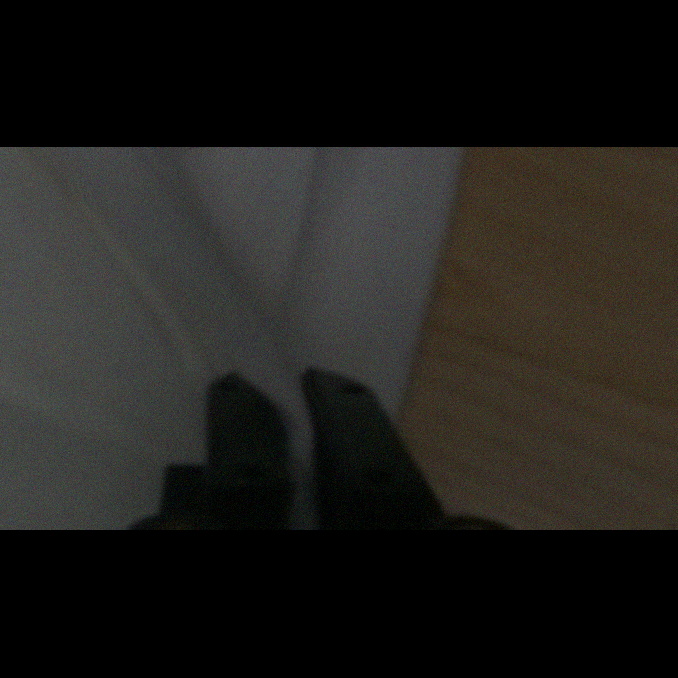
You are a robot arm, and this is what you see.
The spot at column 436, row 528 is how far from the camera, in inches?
2.9 in.

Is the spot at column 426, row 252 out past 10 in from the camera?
no

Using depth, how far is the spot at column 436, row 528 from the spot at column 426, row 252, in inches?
The distance is about 2.8 in.

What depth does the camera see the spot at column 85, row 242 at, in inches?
Roughly 4.4 in.

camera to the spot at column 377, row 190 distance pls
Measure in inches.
Its depth is about 5.1 in.

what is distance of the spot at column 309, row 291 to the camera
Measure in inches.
It's 4.3 in away.

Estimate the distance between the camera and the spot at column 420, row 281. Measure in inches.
Estimated at 5.1 in.

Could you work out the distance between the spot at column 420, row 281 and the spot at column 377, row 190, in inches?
~0.7 in

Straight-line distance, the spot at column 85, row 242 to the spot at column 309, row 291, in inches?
I get 1.5 in.

